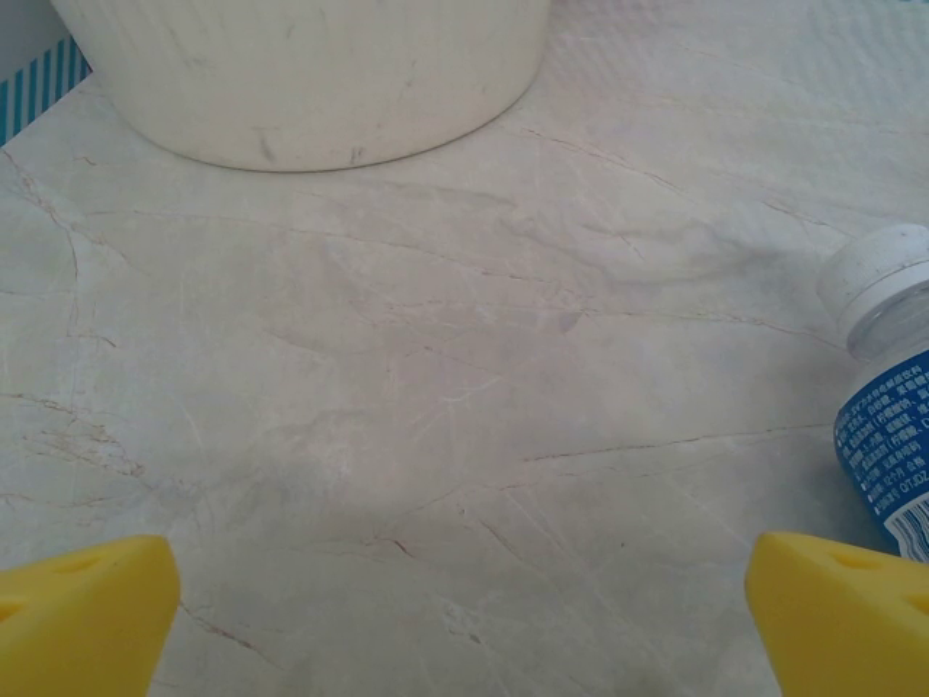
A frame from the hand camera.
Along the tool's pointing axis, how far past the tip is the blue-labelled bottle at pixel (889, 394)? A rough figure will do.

0.04 m

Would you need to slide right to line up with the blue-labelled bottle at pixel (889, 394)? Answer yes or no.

Yes

